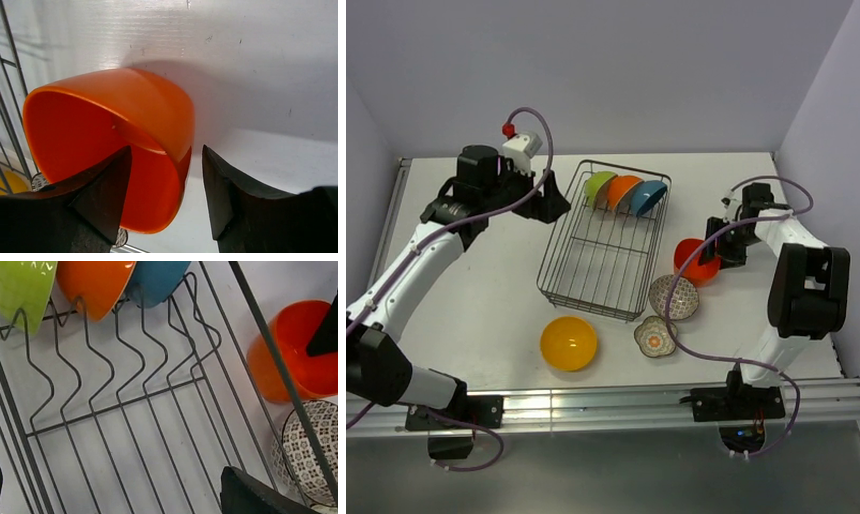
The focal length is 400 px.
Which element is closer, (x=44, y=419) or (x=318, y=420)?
(x=44, y=419)

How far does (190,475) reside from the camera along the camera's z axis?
42.7 cm

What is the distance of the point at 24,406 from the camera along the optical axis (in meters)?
0.38

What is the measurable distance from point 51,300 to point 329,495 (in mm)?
365

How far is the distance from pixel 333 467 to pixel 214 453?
149 millimetres

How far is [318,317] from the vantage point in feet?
1.63

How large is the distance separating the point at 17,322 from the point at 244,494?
283 millimetres

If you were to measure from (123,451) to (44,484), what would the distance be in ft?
0.29

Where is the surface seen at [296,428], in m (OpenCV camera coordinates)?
(0.147, 0.048, 0.478)

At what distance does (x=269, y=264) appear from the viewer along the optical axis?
0.58 metres

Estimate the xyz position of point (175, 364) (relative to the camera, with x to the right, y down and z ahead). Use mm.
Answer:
(7, -26, 465)

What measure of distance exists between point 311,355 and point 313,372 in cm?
5.3

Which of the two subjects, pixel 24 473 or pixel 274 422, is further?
pixel 274 422

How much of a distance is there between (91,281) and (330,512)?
1.137 feet

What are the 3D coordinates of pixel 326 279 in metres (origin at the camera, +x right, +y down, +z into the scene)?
(0.223, -0.153, 0.613)

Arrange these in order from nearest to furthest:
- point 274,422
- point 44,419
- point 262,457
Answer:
point 44,419
point 262,457
point 274,422

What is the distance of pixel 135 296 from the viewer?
15.55 inches

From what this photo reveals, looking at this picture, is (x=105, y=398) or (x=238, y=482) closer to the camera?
(x=238, y=482)

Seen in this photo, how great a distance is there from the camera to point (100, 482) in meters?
0.39

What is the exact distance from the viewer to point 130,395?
42.9 cm

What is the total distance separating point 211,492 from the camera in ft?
1.41

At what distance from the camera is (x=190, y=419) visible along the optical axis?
448 millimetres

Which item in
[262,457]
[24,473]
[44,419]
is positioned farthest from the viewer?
[262,457]
